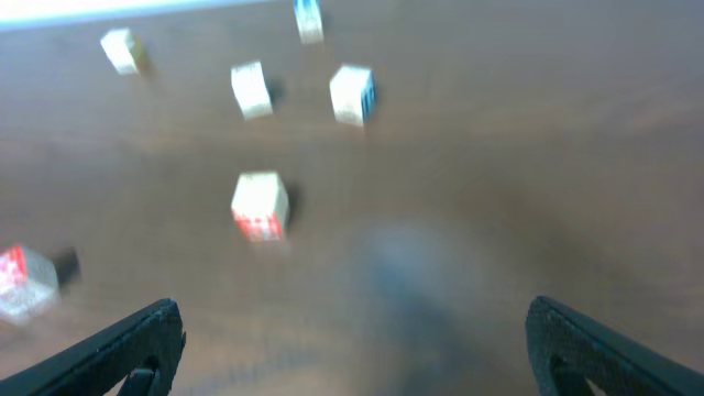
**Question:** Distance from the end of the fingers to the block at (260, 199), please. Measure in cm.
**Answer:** approximately 16.6 centimeters

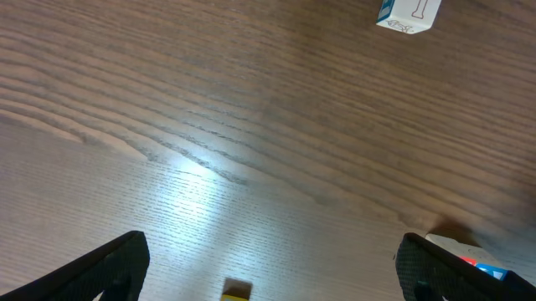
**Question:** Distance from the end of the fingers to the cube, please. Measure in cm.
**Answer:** approximately 18.0 centimeters

